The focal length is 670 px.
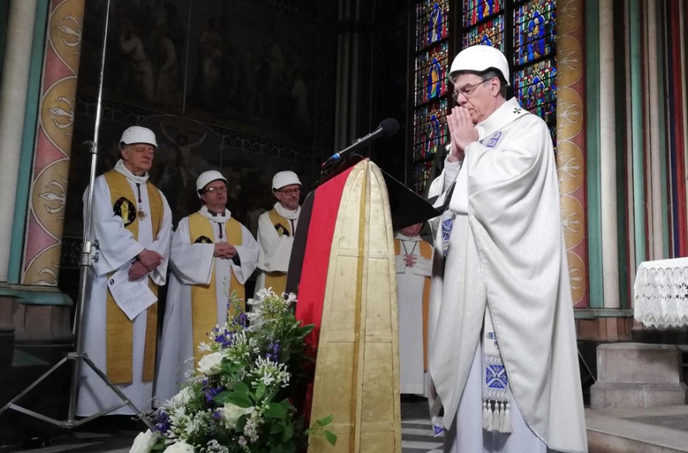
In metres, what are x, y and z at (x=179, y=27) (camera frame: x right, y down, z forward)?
(-2.37, -2.85, 9.58)

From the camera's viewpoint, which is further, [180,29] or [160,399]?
[180,29]

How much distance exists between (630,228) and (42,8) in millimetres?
5852

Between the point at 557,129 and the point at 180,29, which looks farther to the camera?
the point at 180,29

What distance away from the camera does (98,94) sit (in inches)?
193

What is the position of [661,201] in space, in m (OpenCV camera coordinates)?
(3.19, -0.25, 6.70)

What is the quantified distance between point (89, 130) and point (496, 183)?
716 centimetres

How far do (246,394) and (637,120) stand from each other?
6065 mm

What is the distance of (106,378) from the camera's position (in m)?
4.48

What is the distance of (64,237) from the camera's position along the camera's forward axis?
25.7 feet

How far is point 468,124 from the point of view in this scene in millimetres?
2529

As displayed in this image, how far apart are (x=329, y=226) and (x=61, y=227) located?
11.6 feet

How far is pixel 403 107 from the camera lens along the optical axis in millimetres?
11156

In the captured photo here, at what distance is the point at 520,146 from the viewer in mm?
2379

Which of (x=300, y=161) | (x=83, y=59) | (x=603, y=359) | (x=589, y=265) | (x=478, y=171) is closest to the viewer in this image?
(x=478, y=171)

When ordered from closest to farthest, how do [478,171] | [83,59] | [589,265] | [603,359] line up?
[478,171] → [603,359] → [589,265] → [83,59]

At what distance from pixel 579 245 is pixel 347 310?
5376 mm

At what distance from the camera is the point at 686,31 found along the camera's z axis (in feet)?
22.2

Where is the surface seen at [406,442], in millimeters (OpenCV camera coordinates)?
(455, 1582, 4883)

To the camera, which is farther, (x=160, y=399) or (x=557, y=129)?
(x=557, y=129)

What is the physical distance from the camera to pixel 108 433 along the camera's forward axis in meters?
5.34

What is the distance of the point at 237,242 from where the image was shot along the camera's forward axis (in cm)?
682

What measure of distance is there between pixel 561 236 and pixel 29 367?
397 cm
